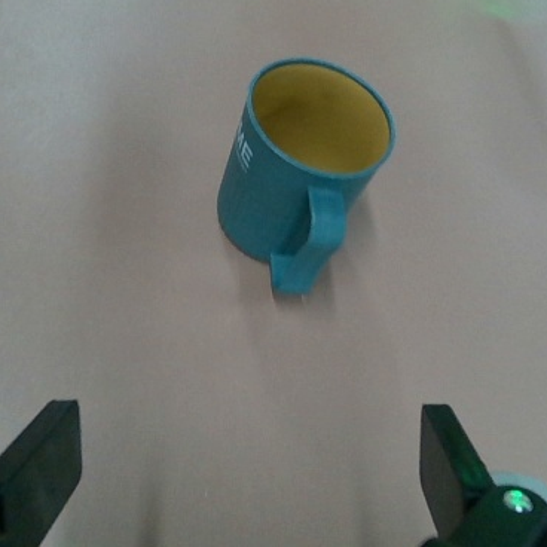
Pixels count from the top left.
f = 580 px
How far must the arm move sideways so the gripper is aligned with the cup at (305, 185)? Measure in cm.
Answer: right by 1.8
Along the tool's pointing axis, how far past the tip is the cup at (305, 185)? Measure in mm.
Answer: 109
